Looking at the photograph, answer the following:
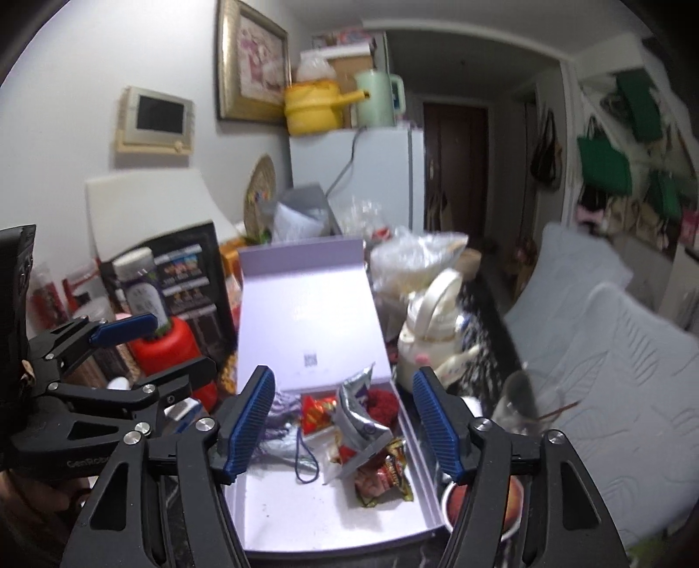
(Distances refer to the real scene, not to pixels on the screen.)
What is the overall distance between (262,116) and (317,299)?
753 mm

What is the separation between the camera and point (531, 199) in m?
2.152

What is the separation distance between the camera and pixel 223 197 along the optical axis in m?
0.712

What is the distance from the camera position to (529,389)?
271 millimetres

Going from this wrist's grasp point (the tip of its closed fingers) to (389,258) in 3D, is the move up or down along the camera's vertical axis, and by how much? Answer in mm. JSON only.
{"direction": "up", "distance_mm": 104}

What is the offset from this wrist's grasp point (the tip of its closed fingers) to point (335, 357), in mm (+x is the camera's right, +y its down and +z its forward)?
(-13, 49, 252)

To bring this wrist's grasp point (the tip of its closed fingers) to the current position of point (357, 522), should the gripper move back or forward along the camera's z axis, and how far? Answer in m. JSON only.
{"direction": "forward", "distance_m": 0.100}

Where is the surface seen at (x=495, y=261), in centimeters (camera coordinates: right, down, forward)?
(179.7, -43.7, 280.8)

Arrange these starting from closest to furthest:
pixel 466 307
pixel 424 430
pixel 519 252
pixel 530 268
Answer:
pixel 424 430 < pixel 466 307 < pixel 530 268 < pixel 519 252

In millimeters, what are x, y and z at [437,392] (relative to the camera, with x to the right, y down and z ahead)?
(36, 36, 96)

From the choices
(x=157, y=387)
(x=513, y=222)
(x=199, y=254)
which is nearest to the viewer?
(x=157, y=387)

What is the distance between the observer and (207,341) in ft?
1.391

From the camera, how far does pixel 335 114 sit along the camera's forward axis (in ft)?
2.710

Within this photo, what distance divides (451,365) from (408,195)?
755 millimetres

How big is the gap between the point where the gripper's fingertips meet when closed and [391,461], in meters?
0.205

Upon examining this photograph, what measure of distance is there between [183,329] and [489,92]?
3581mm

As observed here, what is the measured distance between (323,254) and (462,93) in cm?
352.4

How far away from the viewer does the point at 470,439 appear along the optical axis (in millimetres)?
74

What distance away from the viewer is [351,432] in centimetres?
22.9

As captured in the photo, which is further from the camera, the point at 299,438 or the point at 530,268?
the point at 530,268

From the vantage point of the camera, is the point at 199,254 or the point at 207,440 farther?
the point at 199,254

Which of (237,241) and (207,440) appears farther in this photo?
(237,241)

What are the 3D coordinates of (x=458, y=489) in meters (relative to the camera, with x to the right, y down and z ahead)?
(0.116, 0.193, 0.203)

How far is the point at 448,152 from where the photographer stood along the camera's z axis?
120.41 inches

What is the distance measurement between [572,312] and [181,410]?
2.837 ft

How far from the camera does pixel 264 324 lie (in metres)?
0.413

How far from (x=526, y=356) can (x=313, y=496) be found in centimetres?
70.1
